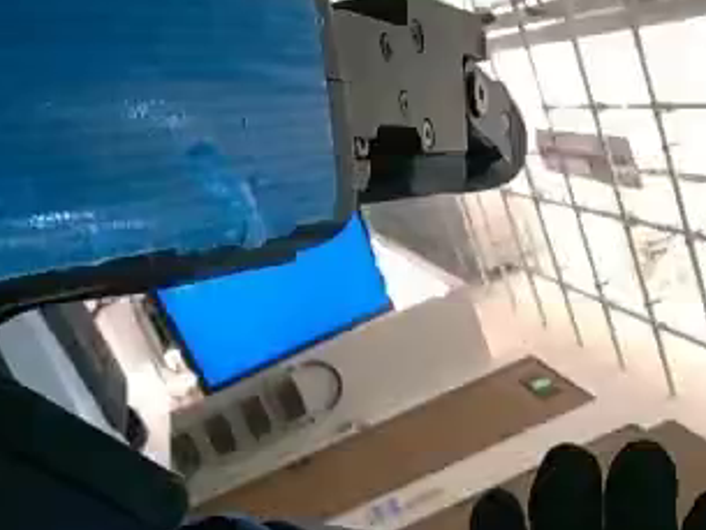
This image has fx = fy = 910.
1. Please compute the straight-line distance between the surface at x=403, y=373 and the surface at x=376, y=366.
As the crow flies, the surface at x=403, y=373 to the surface at x=376, y=366 is 0.17 meters.
2. ok so the surface at x=475, y=239 and the surface at x=700, y=35, which one is further away from the camera in this shot
Of the surface at x=475, y=239 and the surface at x=700, y=35, the more remote from the camera is the surface at x=475, y=239.
3. Estimate the distance that separates the surface at x=700, y=376 and the surface at x=475, y=239.
A string stretched from the surface at x=700, y=376 to the surface at x=475, y=239 would measure 1.76 meters.
4. What distance separates the surface at x=223, y=438 from the camera?
Relative to the camera, the surface at x=223, y=438 sits at a depth of 5.09 meters.
